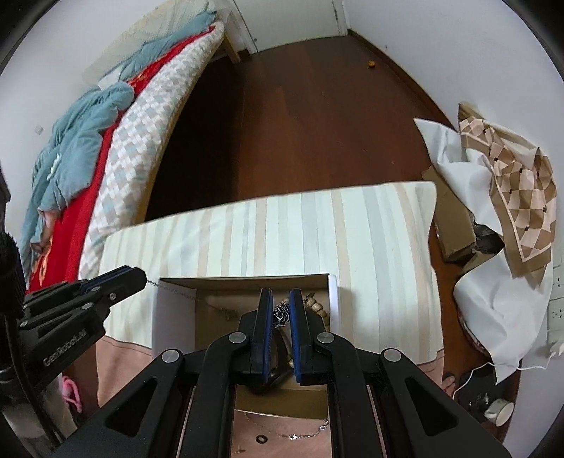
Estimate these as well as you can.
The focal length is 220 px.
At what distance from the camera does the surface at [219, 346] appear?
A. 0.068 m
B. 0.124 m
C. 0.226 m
A.
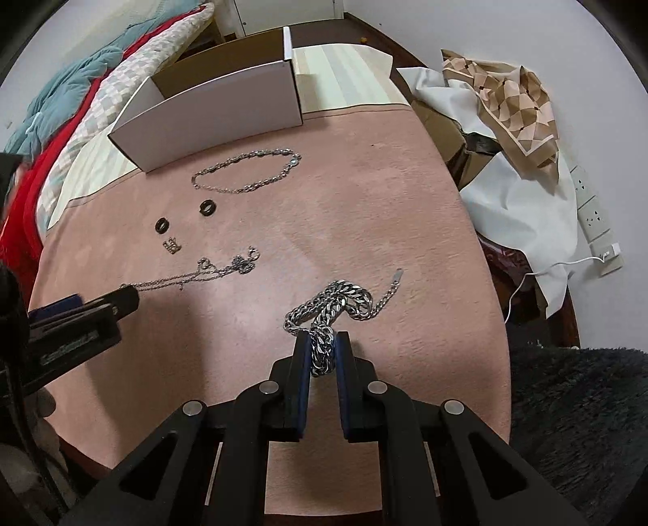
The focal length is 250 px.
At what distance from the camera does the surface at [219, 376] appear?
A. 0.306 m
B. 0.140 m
B.
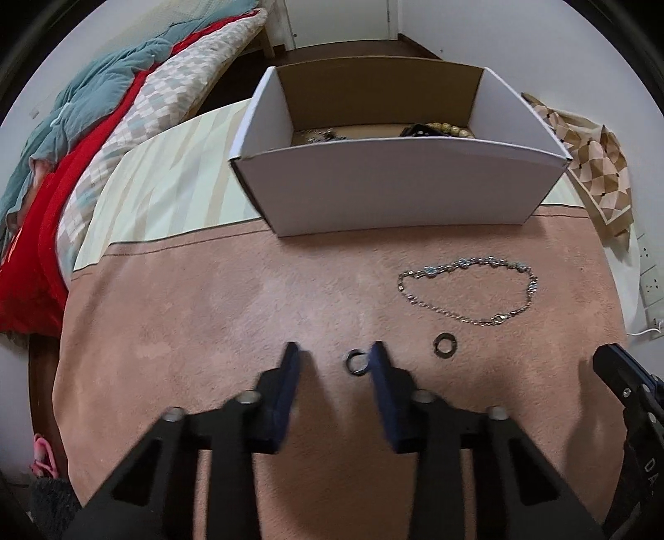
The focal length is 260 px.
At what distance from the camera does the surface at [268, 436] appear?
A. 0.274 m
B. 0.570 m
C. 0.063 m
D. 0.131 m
C.
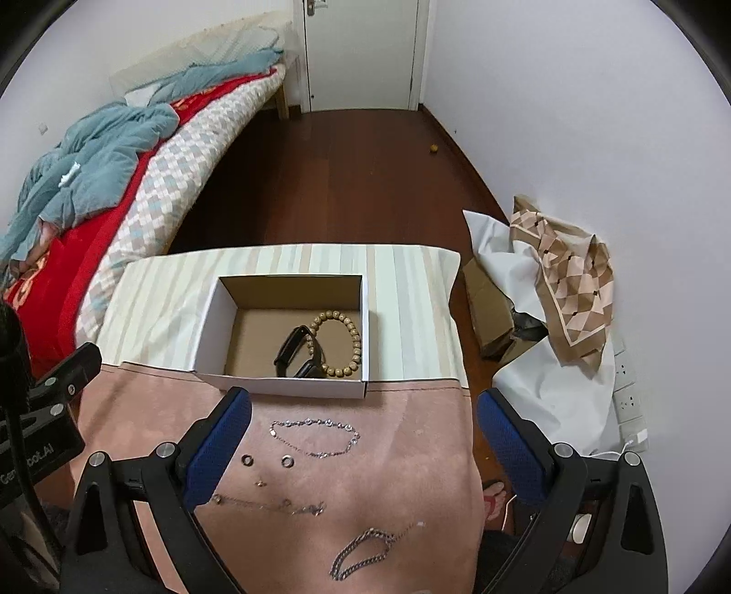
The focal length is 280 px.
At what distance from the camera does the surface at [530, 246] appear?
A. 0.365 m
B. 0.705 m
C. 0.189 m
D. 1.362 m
B.
